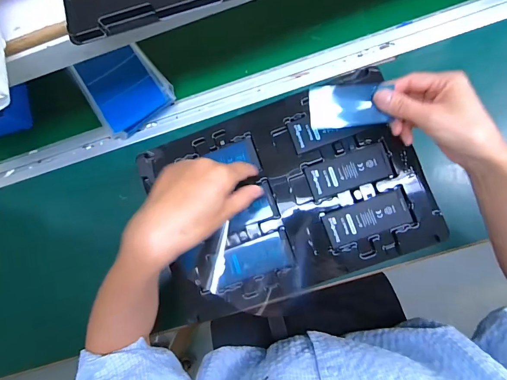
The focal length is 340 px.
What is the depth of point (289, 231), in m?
0.41
